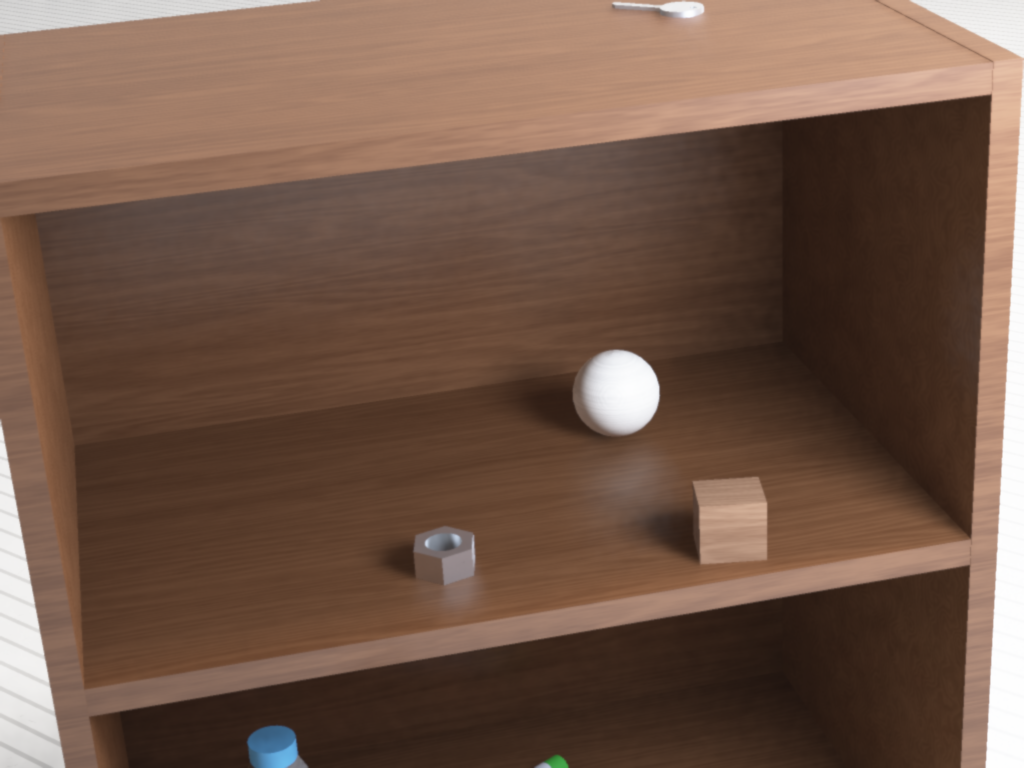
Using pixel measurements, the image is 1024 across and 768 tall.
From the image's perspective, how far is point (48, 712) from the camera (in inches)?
57.71

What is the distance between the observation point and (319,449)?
1.205 meters

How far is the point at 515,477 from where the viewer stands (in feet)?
3.784

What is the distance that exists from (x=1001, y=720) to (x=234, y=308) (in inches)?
24.85

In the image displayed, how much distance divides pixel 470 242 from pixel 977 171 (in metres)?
0.374

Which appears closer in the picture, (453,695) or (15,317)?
(15,317)

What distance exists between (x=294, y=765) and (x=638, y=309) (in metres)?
0.377

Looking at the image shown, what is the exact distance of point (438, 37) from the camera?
105.6cm

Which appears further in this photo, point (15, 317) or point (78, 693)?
point (78, 693)

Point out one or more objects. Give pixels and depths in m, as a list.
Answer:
- block (730, 520): 1.034 m
- ball (616, 393): 1.165 m

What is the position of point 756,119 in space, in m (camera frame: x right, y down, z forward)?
(0.119, -0.129, 0.926)

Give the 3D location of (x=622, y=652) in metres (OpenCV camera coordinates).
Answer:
(0.081, 0.197, 1.390)

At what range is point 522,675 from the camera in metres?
1.379

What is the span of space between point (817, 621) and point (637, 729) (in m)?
0.154

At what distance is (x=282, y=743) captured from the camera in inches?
46.83

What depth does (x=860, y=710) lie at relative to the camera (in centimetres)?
127.1

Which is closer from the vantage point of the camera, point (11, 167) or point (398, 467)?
point (11, 167)

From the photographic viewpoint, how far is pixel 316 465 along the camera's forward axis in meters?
1.184
